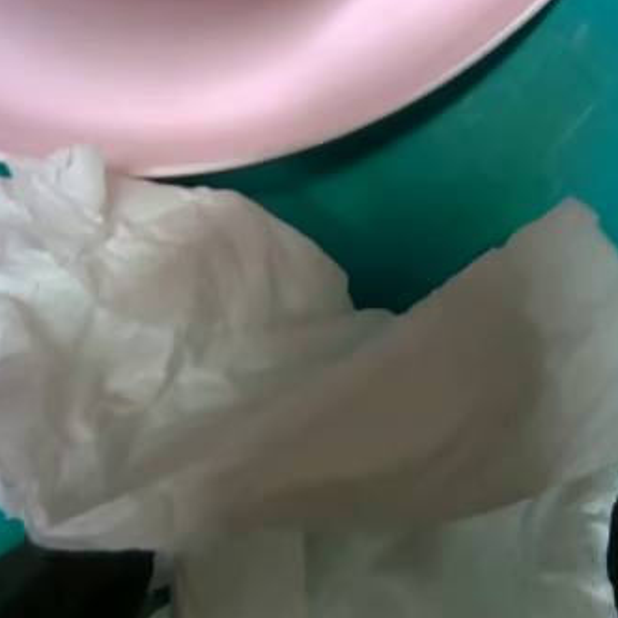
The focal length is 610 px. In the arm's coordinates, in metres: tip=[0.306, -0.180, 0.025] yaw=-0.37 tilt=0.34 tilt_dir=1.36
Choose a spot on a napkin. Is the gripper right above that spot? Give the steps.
Napkin: pixel (290, 413)
Where the gripper would land: (387, 452)
Error right in the picture ~ -0.009 m
Error up in the picture ~ 0.024 m
Picture right, in the arm's axes = (cos(yaw), sin(yaw)) = (cos(-0.37), sin(-0.37)) = (0.932, -0.362)
Picture up, in the arm's axes = (-sin(yaw), cos(yaw)) = (0.362, 0.932)
Move = error right * picture right + error up * picture up = -0.009 * (0.932, -0.362) + 0.024 * (0.362, 0.932) = (0.000, 0.026) m
Goal = tip + move = (0.306, -0.180) + (0.000, 0.026) = (0.306, -0.154) m
Length of the move = sqrt(0.000**2 + 0.026**2) = 0.026 m
Lined up (within 0.02 m)? 0.026 >= 0.02, so no
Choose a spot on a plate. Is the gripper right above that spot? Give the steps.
Plate: pixel (159, 58)
Where the gripper would land: (387, 452)
Error right in the picture ~ -0.041 m
Error up in the picture ~ 0.075 m
Picture right, in the arm's axes = (cos(yaw), sin(yaw)) = (cos(-0.37), sin(-0.37)) = (0.932, -0.362)
Picture up, in the arm's axes = (-sin(yaw), cos(yaw)) = (0.362, 0.932)
Move = error right * picture right + error up * picture up = -0.041 * (0.932, -0.362) + 0.075 * (0.362, 0.932) = (-0.011, 0.085) m
Goal = tip + move = (0.306, -0.180) + (-0.011, 0.085) = (0.295, -0.095) m
Length of the move = sqrt((-0.011)**2 + 0.085**2) = 0.086 m
Lined up (within 0.02 m)? 0.086 >= 0.02, so no
